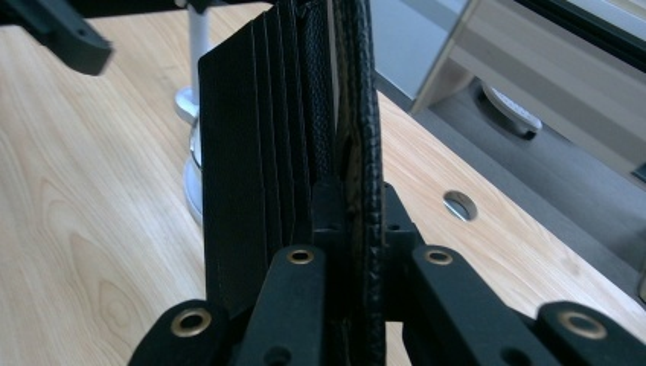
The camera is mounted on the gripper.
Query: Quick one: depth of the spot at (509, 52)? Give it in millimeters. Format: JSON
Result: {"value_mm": 1177}
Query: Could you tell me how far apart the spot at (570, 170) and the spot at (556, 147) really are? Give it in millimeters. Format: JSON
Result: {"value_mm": 160}
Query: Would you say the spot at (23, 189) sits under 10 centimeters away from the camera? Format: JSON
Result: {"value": false}
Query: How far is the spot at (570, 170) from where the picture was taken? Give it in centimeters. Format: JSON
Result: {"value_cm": 158.2}
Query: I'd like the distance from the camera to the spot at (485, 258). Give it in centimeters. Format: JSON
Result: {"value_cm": 39.0}
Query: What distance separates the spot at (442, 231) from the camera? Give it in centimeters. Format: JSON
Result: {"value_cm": 40.1}
